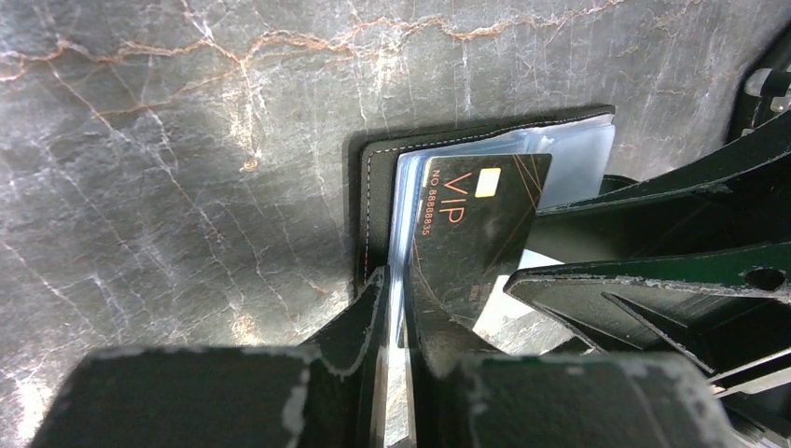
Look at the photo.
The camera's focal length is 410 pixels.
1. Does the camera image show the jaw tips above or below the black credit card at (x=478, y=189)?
below
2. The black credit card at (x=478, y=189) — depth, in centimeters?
14.4 cm
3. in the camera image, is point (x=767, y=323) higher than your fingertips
no
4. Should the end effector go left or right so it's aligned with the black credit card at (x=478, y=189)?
right
